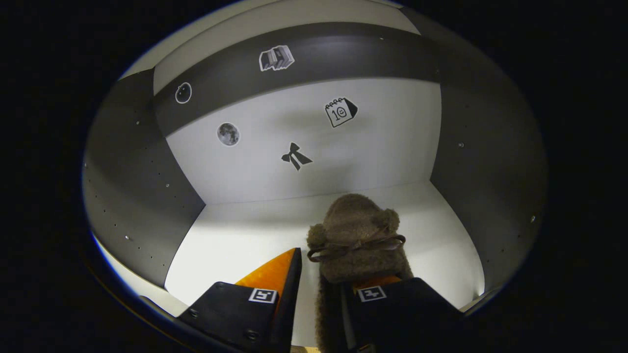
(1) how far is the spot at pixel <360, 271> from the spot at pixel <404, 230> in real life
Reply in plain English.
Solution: 13.8 cm
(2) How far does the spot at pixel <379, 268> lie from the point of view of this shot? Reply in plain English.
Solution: It's about 8.4 cm away.
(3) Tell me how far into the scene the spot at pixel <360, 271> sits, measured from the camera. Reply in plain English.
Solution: Its depth is about 8.5 cm.
